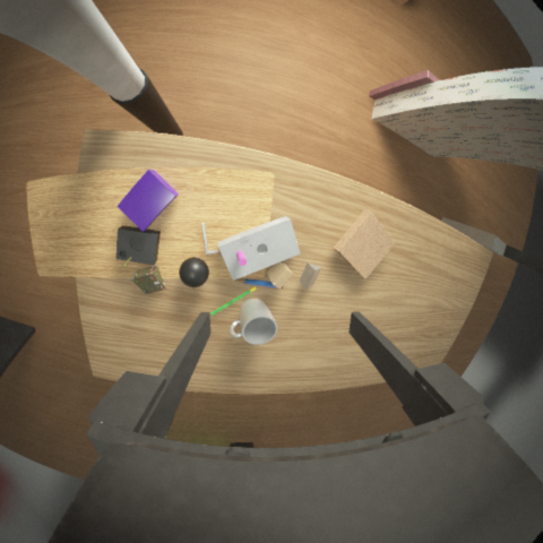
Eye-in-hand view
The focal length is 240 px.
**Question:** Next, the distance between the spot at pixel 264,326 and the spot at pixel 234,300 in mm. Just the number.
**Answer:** 100

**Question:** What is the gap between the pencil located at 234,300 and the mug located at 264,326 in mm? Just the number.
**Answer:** 15

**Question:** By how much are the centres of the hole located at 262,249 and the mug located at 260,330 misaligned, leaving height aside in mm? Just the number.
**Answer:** 174

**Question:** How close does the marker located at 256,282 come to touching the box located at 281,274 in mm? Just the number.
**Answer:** 9

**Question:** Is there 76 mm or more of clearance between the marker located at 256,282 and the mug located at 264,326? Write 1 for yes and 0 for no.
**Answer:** 0

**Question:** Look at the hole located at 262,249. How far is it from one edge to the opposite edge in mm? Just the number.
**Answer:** 24

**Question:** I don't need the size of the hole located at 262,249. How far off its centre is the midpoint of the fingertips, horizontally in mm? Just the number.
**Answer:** 96

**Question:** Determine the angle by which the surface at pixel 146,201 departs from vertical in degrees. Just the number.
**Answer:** 90

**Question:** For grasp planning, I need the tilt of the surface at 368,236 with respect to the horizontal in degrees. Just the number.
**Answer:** 0

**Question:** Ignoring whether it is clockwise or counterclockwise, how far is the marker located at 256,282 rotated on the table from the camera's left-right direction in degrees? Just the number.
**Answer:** 14

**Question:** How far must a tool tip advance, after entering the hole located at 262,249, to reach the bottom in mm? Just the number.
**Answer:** 12

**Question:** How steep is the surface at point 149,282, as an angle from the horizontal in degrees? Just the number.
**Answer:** 38

